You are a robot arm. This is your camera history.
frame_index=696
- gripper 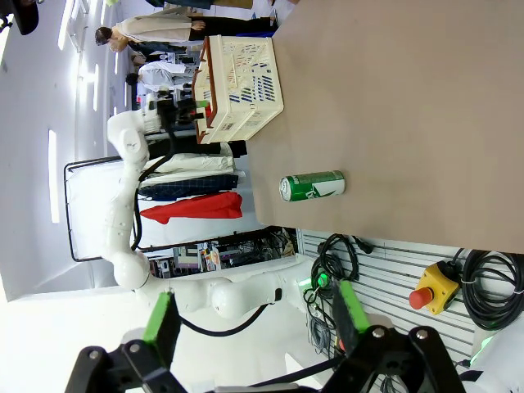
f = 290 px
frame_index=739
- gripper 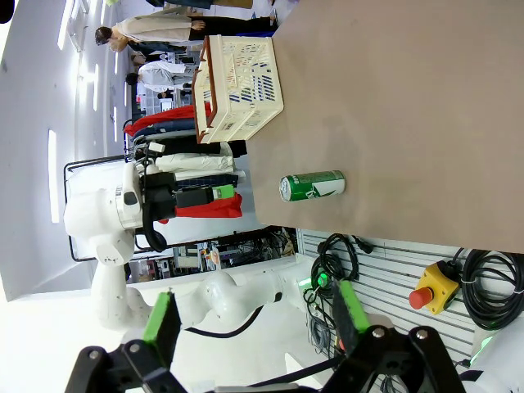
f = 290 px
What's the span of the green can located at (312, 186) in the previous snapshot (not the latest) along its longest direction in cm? 14.0 cm.
